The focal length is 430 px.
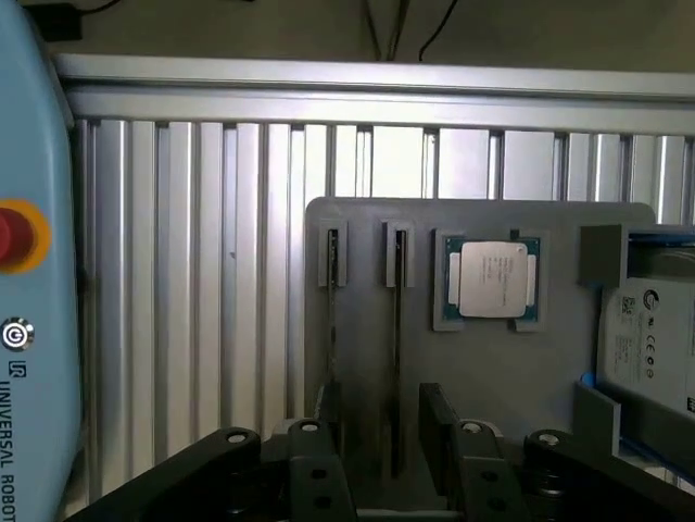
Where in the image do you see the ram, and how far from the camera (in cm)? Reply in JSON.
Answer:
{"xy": [399, 347], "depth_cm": 24.8}

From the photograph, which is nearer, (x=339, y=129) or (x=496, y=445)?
(x=496, y=445)

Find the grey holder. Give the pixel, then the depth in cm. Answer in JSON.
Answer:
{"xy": [359, 273], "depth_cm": 24.8}

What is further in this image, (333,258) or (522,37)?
(522,37)

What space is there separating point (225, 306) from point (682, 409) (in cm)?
23.8

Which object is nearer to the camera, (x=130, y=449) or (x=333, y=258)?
(x=333, y=258)

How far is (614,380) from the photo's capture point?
23.3cm

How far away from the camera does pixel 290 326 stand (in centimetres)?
26.0

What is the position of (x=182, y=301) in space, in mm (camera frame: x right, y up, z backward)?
(-99, -22, -257)

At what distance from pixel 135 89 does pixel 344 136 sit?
0.128 metres

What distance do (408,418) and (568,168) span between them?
17.9 cm

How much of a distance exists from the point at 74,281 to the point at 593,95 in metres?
0.315

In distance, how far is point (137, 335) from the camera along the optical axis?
10.11 inches

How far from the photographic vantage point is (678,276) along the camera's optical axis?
7.58 inches

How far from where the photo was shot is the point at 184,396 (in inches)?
10.17

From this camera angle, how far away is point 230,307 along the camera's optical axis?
0.261m

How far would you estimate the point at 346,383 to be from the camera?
0.251m

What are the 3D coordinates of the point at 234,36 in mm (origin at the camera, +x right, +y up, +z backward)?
(-283, 577, -1067)

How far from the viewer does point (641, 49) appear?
108.4 cm
